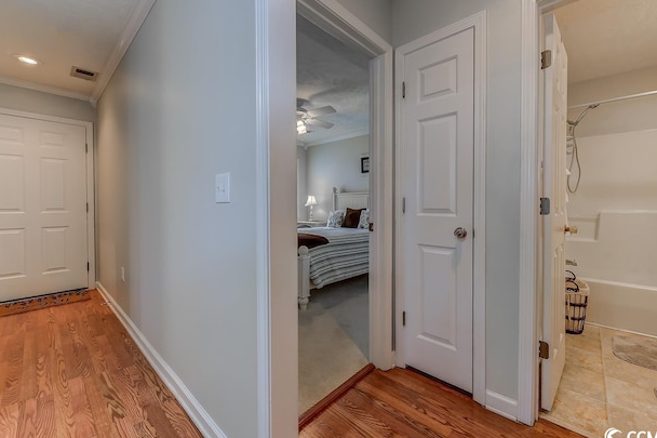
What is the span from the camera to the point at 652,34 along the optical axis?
190cm

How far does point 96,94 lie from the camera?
10.6 feet

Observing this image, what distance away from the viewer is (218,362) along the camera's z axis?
1.21 m

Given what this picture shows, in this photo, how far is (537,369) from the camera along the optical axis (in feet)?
4.43

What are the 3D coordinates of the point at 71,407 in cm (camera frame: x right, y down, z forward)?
(-133, 97, 147)

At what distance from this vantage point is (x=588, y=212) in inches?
104

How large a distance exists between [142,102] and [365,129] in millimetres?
3960

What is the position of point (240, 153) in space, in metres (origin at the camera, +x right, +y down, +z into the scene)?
(-0.33, -0.25, 1.03)

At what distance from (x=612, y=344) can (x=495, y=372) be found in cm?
148

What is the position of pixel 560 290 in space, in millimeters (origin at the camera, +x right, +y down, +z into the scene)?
(1325, 406, 1576)

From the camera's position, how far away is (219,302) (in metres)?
1.19

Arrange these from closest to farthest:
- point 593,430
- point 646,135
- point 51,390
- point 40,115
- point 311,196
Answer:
1. point 593,430
2. point 51,390
3. point 646,135
4. point 40,115
5. point 311,196

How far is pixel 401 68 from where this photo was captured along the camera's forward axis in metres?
1.71

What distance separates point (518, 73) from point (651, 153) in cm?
212

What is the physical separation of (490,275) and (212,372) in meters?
1.42

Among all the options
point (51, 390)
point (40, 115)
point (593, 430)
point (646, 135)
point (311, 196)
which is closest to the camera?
point (593, 430)

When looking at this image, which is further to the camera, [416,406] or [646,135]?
[646,135]

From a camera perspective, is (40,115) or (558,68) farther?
(40,115)

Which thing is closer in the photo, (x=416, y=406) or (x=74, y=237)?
(x=416, y=406)

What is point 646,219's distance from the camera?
2329 millimetres

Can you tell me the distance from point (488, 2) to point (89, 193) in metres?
4.36

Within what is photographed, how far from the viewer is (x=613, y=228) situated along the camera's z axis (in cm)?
250

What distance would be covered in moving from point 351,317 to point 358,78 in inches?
100
